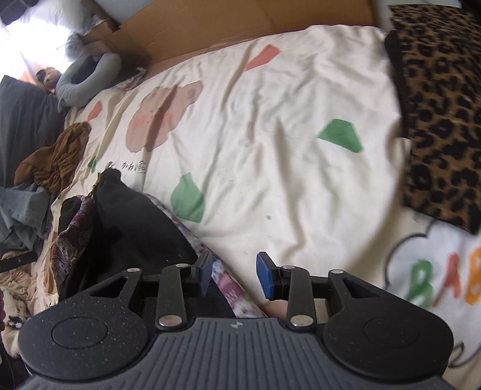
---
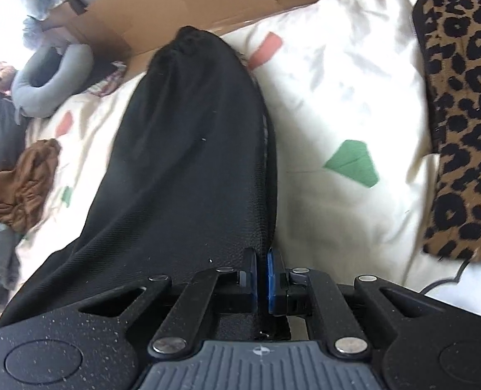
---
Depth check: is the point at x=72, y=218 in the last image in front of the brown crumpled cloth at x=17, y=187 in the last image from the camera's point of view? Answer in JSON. {"value": true}
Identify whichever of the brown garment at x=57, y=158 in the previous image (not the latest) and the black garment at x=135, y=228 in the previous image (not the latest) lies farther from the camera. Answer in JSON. {"value": "brown garment"}
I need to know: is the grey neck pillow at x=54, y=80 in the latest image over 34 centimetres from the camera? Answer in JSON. {"value": true}
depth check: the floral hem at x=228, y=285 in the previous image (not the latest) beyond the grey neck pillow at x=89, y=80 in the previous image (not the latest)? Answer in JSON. {"value": false}
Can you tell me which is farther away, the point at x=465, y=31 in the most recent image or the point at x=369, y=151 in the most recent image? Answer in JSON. {"value": "point at x=369, y=151 in the most recent image"}
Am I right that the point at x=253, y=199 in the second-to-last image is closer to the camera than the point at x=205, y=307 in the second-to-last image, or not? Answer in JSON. {"value": false}
